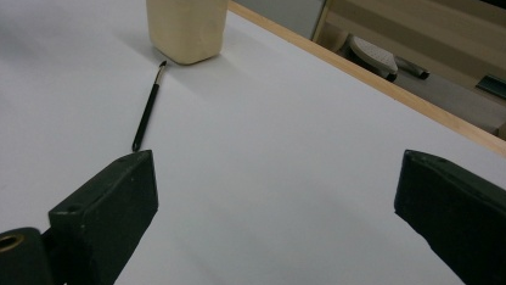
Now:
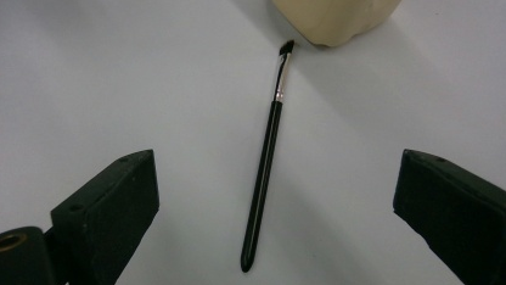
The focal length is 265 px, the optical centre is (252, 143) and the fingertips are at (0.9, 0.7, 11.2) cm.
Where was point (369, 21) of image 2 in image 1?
[204, 49]
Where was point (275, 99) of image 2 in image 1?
[154, 84]
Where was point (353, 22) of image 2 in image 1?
[194, 48]
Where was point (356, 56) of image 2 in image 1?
[204, 69]
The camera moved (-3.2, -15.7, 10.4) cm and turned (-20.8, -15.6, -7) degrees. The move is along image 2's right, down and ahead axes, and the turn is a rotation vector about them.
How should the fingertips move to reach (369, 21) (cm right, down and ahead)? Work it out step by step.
Match in image 1: (204, 49)
Lens distortion: small
With the camera's turn undone = (204, 49) rotated by (20.8, 15.6, 7) degrees = (296, -83)
Disparity in y = -83 - 21 = -104 px
Pixels from centre = -83 - 143 = -226 px
Depth = (focal length · move down - pixels from centre · move ahead) / disparity = (265 · (-15.7) - (-226) · 10.4) / (-104) = (-4160.5 - (-2350.4)) / (-104) = -1810.1 / (-104) = 17.4 cm
Right of the camera = (x - centre x) · depth / focal length = (369 - 252) · 17.4 / 265 = 7.7 cm
Down from the camera = (y - centre y) · depth / focal length = (21 - 143) · 17.4 / 265 = -8.0 cm
Offset = (right, down, depth) - fingertips = (7.7, -8.0, 17.4) - (0.9, 0.7, 11.2) = (6.8, -8.7, 6.2) cm
Between the fingers? no
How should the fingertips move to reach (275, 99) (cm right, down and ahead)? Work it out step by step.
Match in image 1: (154, 84)
Lens distortion: small
With the camera's turn undone = (154, 84) rotated by (20.8, 15.6, 7) degrees = (236, -33)
Disparity in y = -33 - 99 = -132 px
Pixels from centre = -33 - 143 = -176 px
Depth = (focal length · move down - pixels from centre · move ahead) / disparity = (265 · (-15.7) - (-176) · 10.4) / (-132) = (-4160.5 - (-1830.4)) / (-132) = -2330.1 / (-132) = 17.7 cm
Right of the camera = (x - centre x) · depth / focal length = (275 - 252) · 17.7 / 265 = 1.5 cm
Down from the camera = (y - centre y) · depth / focal length = (99 - 143) · 17.7 / 265 = -2.9 cm
Offset = (right, down, depth) - fingertips = (1.5, -2.9, 17.7) - (0.9, 0.7, 11.2) = (0.6, -3.6, 6.5) cm
Between the fingers? no
